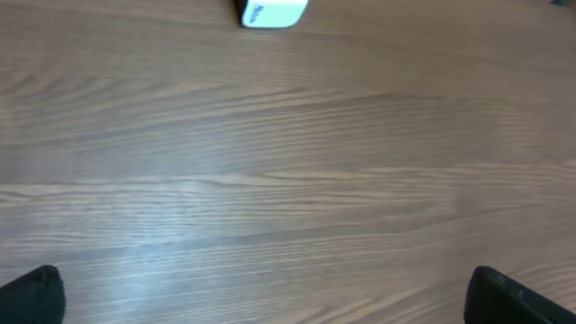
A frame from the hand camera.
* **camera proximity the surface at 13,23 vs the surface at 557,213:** The surface at 13,23.
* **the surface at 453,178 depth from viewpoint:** 62.1 cm.
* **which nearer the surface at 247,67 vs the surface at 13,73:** The surface at 13,73.
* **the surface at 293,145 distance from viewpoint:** 51.5 cm.
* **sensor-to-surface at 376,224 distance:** 53.2 cm.
